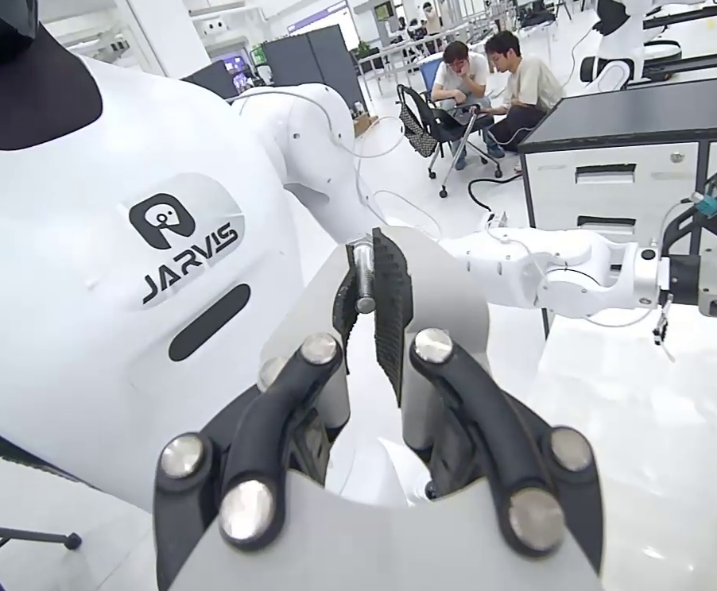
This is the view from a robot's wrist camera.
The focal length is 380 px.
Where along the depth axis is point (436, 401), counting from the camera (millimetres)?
86
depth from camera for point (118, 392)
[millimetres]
249
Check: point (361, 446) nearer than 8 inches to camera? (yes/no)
No
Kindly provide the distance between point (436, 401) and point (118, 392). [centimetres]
23.1
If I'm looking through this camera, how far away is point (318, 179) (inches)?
17.3
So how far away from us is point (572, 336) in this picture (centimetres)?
62.3
